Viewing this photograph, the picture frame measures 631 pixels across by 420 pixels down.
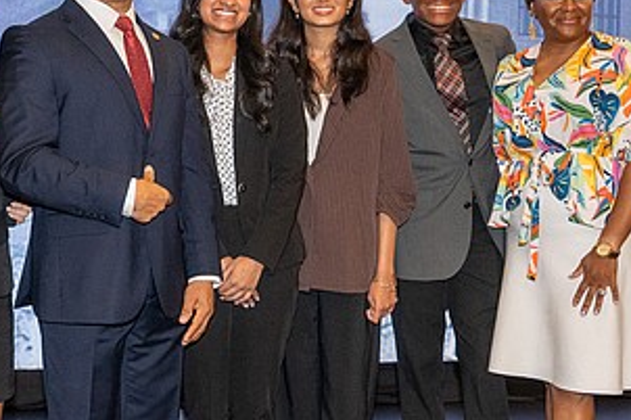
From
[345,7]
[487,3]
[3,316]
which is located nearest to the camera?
[3,316]

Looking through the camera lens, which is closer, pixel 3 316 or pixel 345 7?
pixel 3 316

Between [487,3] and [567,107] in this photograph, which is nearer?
[567,107]

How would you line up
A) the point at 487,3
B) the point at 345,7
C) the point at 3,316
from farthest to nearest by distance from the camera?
the point at 487,3 → the point at 345,7 → the point at 3,316

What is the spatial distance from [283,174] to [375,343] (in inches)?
23.3

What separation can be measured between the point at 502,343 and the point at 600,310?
279 millimetres

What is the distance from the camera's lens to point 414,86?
11.7ft

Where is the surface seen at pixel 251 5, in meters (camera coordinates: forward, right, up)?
(3.22, -0.17, 0.53)

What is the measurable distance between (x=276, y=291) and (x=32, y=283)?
67 cm

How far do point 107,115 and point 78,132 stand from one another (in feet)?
0.26

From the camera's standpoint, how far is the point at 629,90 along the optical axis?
317cm

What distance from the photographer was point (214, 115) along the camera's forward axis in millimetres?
3209

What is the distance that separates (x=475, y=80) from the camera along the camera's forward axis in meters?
3.60

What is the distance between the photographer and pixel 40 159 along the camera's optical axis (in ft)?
8.73

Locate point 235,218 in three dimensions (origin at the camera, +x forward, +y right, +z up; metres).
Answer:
(3.21, -0.21, -0.02)

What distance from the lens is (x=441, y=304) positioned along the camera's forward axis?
11.7 ft

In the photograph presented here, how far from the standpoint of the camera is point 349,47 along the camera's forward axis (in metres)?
3.40

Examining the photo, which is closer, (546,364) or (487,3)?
(546,364)

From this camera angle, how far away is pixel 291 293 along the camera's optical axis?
3.29 meters

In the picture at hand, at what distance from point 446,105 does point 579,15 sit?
1.57 ft

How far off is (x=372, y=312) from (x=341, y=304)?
9 centimetres

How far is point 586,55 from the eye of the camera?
322cm

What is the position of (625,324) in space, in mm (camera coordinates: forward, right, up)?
(3249, 780, -291)
